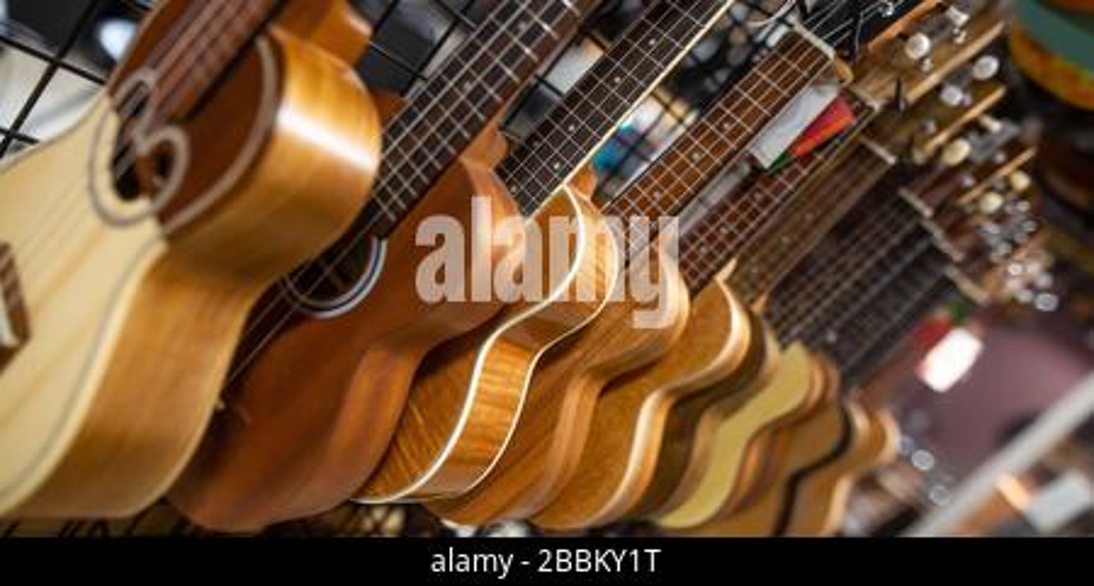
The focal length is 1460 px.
**Give your best guess for how wide the fretboard located at (x=720, y=134) is.**
1.8 in

**Length of the wooden ukulele body located at (x=346, y=370)?**
11.5 in

